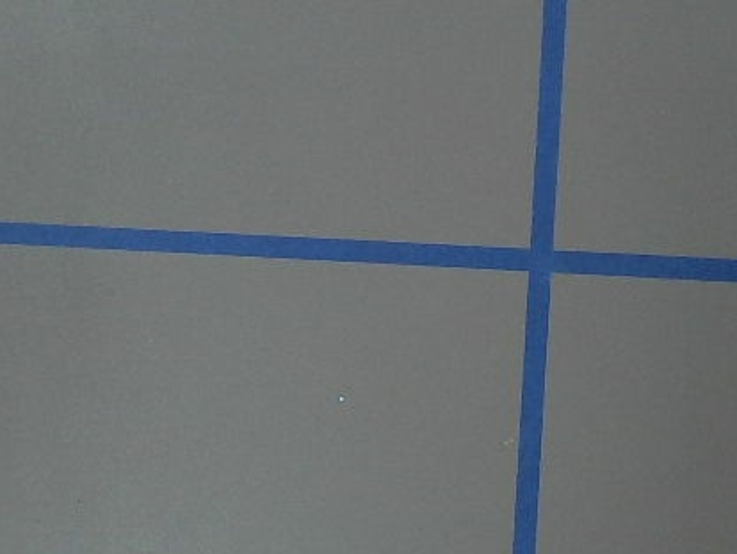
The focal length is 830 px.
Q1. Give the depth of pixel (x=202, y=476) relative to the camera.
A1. 389 mm from the camera.

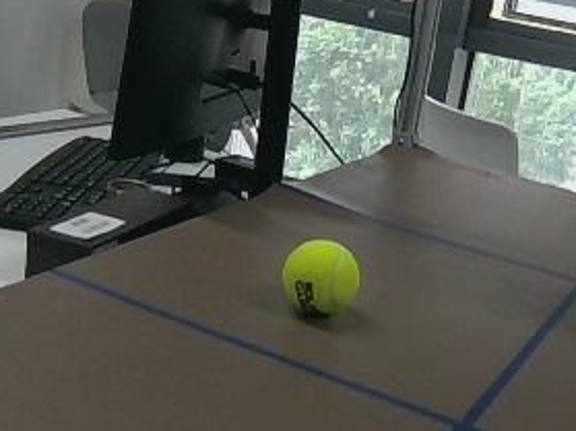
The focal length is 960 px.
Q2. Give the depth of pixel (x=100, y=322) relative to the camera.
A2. 788 mm from the camera.

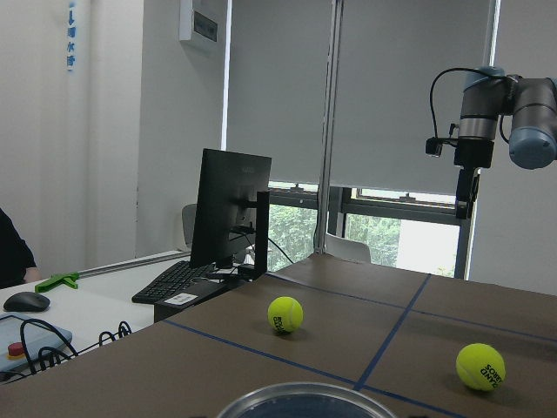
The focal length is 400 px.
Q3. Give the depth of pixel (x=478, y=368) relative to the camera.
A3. 594 mm from the camera.

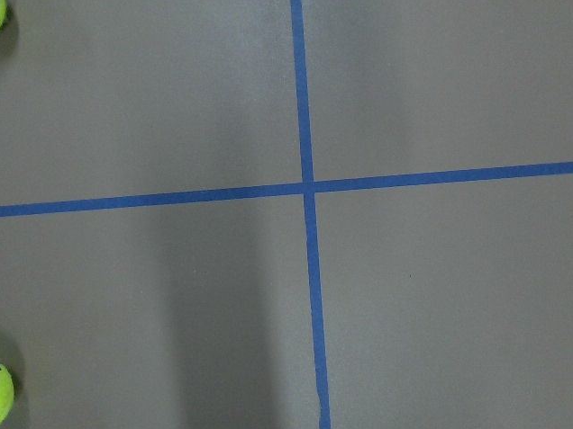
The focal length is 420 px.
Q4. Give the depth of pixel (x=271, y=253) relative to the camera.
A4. 372 mm from the camera.

